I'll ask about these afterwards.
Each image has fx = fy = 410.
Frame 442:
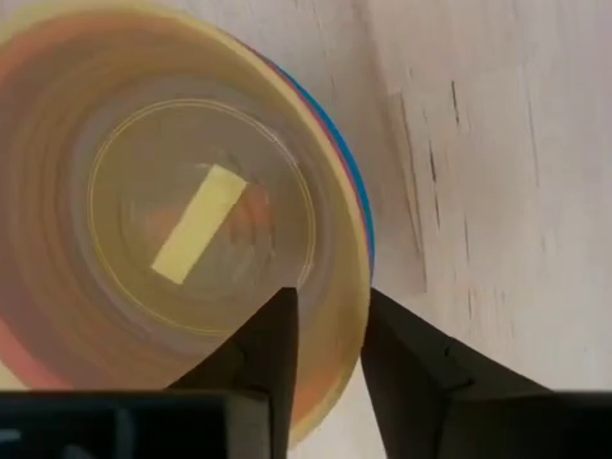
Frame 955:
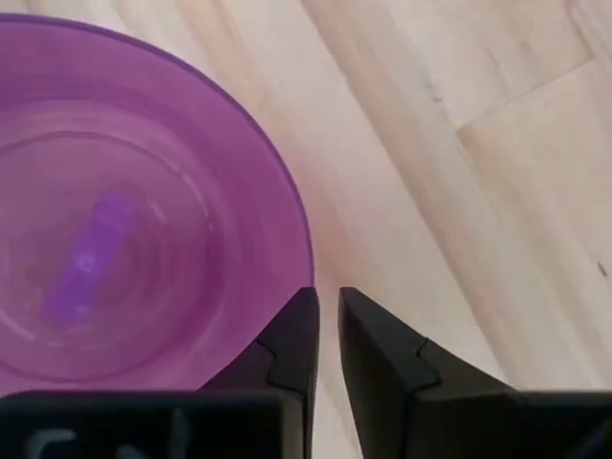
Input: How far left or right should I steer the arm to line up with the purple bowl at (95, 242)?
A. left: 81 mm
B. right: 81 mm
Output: A
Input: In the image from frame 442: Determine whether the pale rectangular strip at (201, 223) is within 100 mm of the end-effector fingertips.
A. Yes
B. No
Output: A
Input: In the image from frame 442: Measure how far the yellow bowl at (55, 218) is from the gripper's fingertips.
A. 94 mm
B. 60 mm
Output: A
